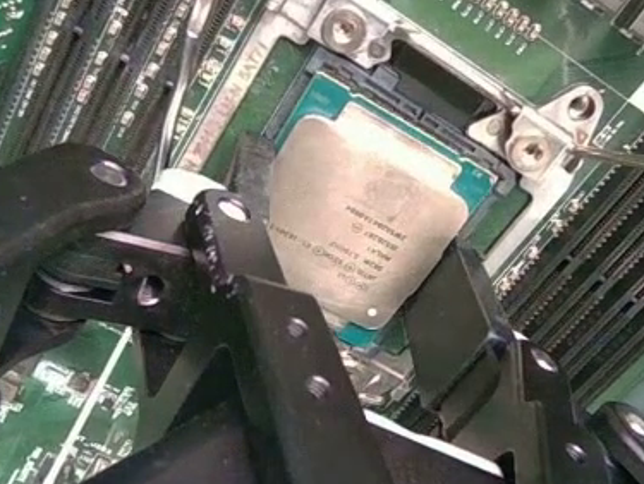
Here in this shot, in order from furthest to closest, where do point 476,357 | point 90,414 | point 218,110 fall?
point 90,414
point 218,110
point 476,357

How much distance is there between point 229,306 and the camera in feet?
0.293

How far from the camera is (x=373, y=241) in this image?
0.481ft

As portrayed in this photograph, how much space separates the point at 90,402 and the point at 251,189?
0.095 m

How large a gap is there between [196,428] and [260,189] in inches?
2.40

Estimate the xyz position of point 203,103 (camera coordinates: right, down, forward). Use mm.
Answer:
(-25, -29, 145)

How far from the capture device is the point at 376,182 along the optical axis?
141 millimetres

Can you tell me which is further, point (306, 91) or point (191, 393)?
point (306, 91)

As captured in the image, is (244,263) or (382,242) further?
(382,242)

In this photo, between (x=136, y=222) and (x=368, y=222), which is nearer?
(x=136, y=222)

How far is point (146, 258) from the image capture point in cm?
10.3

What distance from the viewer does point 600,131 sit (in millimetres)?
148

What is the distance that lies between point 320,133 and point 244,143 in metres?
0.016

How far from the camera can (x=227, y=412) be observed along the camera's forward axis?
3.01 inches

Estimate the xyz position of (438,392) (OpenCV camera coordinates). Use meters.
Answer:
(0.022, 0.029, 0.129)

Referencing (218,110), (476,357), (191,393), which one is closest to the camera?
(191,393)

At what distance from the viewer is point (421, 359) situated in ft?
0.461

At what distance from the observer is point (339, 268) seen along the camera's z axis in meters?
0.149

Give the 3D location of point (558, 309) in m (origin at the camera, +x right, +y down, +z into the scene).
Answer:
(0.058, 0.017, 0.167)

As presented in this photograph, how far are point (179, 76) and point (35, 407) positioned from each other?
0.342 ft

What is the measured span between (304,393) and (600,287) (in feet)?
0.370

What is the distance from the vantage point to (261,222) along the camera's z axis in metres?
0.113
